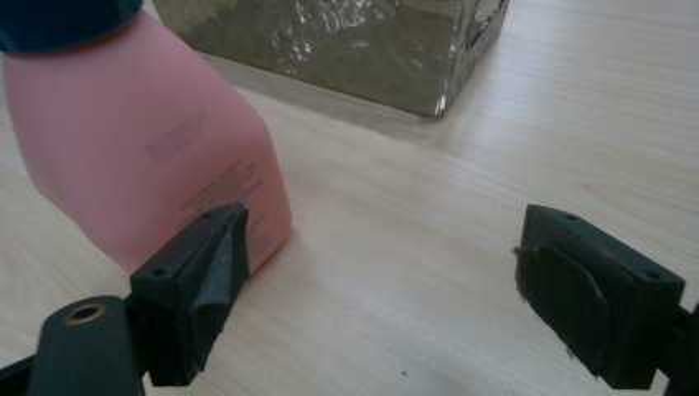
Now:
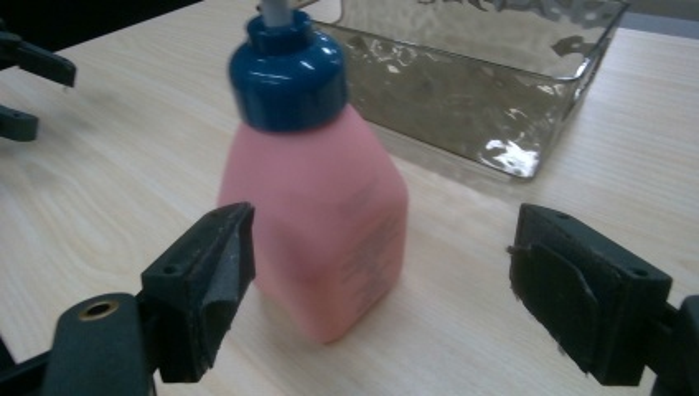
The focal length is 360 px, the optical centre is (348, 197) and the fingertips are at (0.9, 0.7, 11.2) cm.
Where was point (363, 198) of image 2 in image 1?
[187, 138]
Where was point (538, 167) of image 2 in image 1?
[447, 103]
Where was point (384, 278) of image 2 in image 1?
[263, 234]
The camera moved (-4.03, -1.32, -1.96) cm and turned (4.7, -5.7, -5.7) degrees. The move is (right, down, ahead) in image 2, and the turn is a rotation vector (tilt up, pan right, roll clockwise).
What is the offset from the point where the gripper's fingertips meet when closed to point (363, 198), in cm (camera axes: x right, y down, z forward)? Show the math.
Same point in image 1: (187, 138)
Lens distortion: small
Corrected for the turn = (187, 138) rotated by (-4.7, 5.7, 5.7) degrees = (235, 156)
Shift in x = 235 - 363 = -128 px
Pixels from centre = 235 - 348 = -113 px
Depth = (focal length * move right - pixels from centre * move ahead) / shift = (360 * (-4.03) - (-113) * (-1.96)) / (-128) = (-1450.8 - 221.48) / (-128) = -1672.28 / (-128) = 13.1 cm
Right of the camera = (x - centre x) * depth / focal length = (363 - 348) * 13.1 / 360 = 0.5 cm
Down from the camera = (y - centre y) * depth / focal length = (198 - 197) * 13.1 / 360 = 0.0 cm
Offset = (right, down, depth) - fingertips = (0.5, 0.0, 13.1) - (0.9, 0.7, 11.2) = (-0.4, -0.7, 1.9) cm
Would the fingertips close on that exact spot? no
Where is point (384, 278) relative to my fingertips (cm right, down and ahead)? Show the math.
Same point in image 1: (263, 234)
Lens distortion: small
Corrected for the turn = (263, 234) rotated by (-4.7, 5.7, 5.7) degrees = (295, 256)
Shift in x = 295 - 384 = -89 px
Pixels from centre = 295 - 348 = -53 px
Depth = (focal length * move right - pixels from centre * move ahead) / shift = (360 * (-4.03) - (-53) * (-1.96)) / (-89) = (-1450.8 - 103.88) / (-89) = -1554.68 / (-89) = 17.5 cm
Right of the camera = (x - centre x) * depth / focal length = (384 - 348) * 17.5 / 360 = 1.8 cm
Down from the camera = (y - centre y) * depth / focal length = (278 - 197) * 17.5 / 360 = 3.9 cm
Offset = (right, down, depth) - fingertips = (1.8, 3.9, 17.5) - (0.9, 0.7, 11.2) = (0.9, 3.2, 6.3) cm
Would the fingertips close on that exact spot? no
